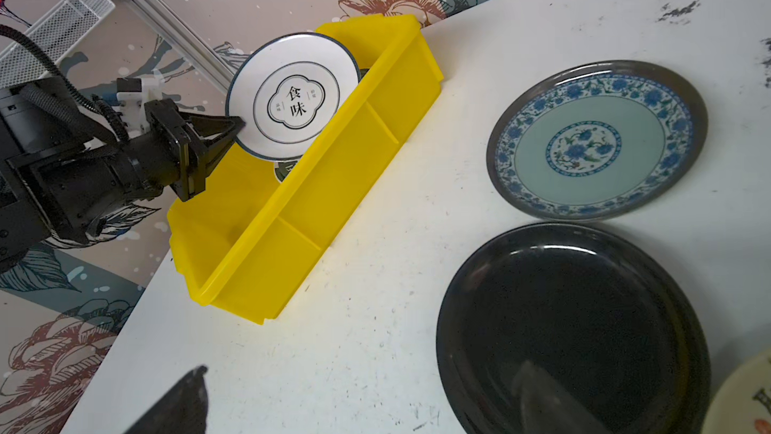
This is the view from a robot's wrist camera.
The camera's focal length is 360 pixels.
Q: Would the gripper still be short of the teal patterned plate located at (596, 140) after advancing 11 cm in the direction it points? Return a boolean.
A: True
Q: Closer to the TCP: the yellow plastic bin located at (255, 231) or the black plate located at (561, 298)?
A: black plate
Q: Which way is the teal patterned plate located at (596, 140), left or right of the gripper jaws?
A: right
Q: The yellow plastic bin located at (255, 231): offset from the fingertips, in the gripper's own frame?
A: Left by 11.0 cm / down by 11.1 cm / forward by 23.3 cm
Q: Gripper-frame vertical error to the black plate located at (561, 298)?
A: Down by 8.8 cm
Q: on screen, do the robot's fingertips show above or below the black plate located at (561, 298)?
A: Below
